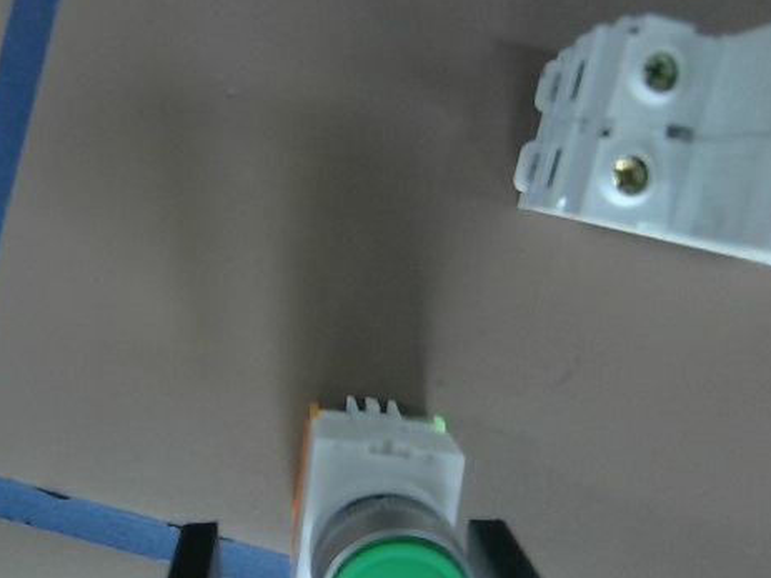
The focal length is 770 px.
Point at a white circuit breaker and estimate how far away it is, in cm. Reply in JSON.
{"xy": [676, 155], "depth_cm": 13.1}
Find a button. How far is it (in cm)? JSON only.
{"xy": [385, 552], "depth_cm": 12.2}
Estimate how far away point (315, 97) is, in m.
0.17
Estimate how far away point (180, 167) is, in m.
0.17
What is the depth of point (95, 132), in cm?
17.2
